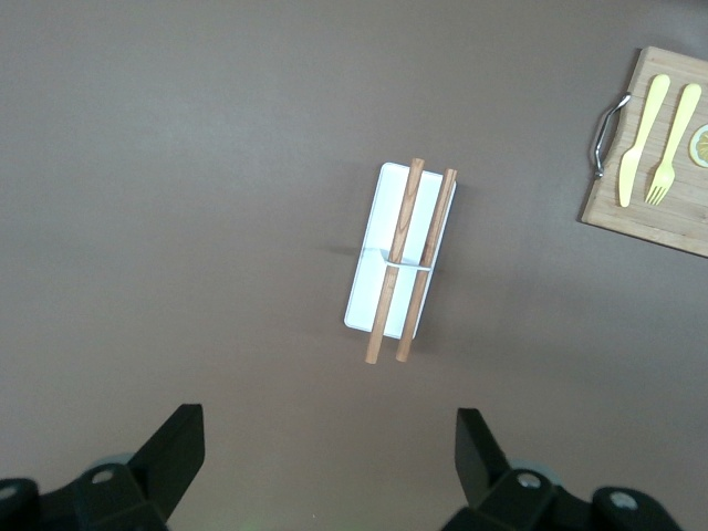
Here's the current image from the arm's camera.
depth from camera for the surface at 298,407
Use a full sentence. The camera depth at the surface at 298,407 is 65cm.
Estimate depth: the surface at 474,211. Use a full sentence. The estimated depth of the surface at 474,211 from the camera is 61cm.
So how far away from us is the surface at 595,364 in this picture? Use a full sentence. The estimated depth of the surface at 595,364 from the camera is 64cm.
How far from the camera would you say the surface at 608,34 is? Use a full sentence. As far as I can tell, the surface at 608,34 is 57cm from the camera.
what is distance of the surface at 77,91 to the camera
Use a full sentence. The camera depth at the surface at 77,91 is 58cm.
